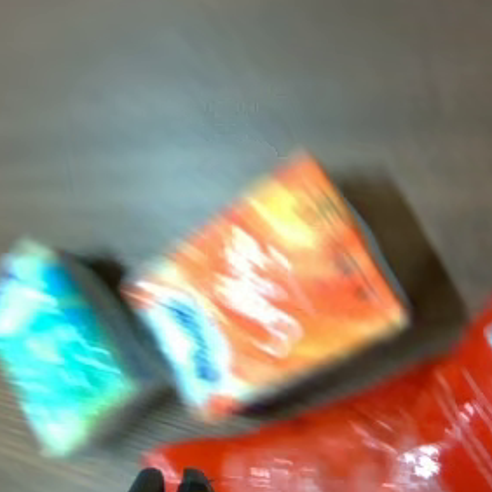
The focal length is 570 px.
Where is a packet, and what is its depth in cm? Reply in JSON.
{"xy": [271, 295], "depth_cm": 16.0}
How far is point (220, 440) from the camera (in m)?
0.173
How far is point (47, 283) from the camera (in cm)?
20.8
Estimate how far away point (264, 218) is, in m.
0.163
